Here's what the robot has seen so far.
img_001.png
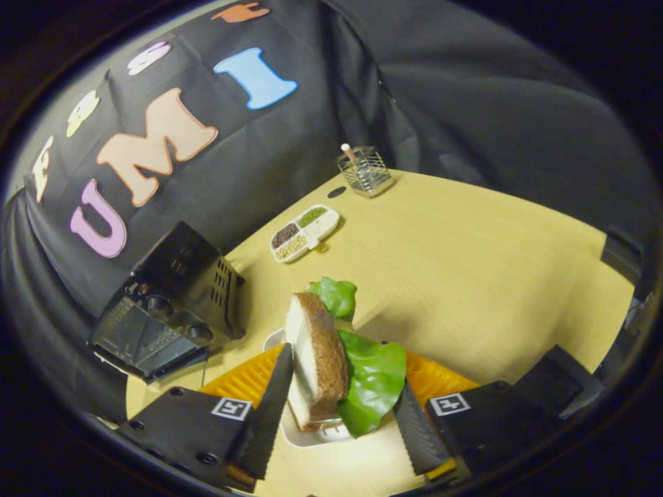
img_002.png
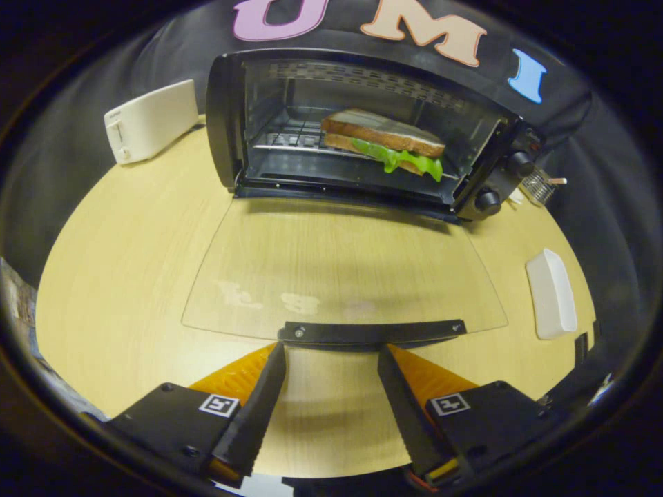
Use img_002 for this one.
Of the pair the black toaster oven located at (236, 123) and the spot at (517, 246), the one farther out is the spot at (517, 246).
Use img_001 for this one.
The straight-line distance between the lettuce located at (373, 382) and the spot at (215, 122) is 75.0 centimeters.
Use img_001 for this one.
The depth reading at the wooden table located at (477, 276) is 19.9 centimeters.
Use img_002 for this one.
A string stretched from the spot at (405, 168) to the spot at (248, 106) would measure 16.8 centimeters.
